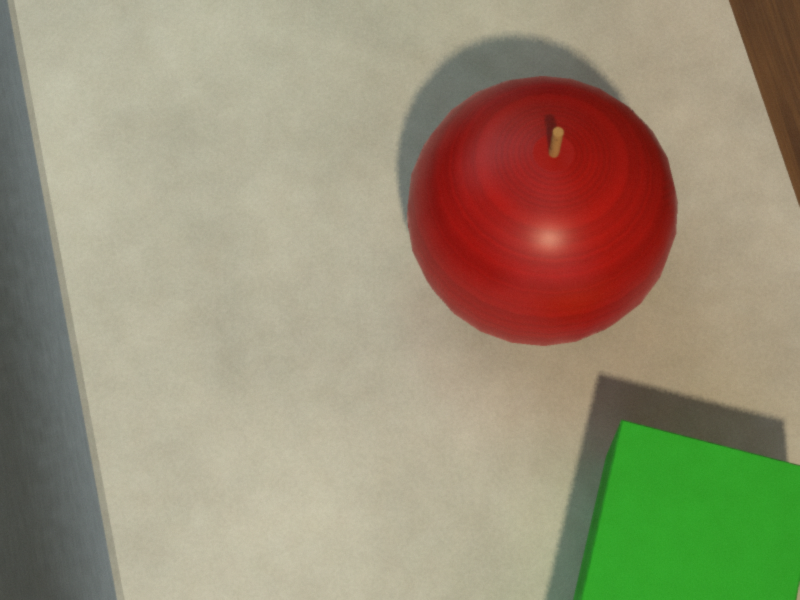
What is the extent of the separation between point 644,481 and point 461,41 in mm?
147

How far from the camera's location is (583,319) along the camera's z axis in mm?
409

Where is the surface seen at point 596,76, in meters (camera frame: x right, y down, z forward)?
(0.055, -0.063, 0.479)

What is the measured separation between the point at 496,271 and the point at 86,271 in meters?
0.12

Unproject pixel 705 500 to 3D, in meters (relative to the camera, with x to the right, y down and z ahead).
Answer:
(0.072, 0.047, 0.400)

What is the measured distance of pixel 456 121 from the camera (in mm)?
414

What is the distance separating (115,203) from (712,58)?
17.2 centimetres

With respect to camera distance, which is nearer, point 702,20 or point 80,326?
point 80,326

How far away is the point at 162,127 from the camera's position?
0.47m

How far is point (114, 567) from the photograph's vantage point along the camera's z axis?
1.388ft

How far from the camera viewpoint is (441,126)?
1.376 ft

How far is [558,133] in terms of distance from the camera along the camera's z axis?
38.9 cm

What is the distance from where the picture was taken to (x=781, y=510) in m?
0.40

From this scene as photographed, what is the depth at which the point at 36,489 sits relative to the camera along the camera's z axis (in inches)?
54.08

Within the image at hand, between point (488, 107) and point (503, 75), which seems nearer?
point (488, 107)

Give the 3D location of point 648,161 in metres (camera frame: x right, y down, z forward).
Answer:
(0.059, -0.033, 0.407)

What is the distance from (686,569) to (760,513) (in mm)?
23

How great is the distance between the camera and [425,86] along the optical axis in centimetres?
47.7

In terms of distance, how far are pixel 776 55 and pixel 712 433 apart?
0.10 m

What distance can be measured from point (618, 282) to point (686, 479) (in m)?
0.05

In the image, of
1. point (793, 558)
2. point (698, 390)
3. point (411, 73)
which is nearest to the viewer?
point (793, 558)

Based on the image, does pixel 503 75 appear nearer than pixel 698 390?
No

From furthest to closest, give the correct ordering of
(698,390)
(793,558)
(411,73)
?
(411,73) → (698,390) → (793,558)
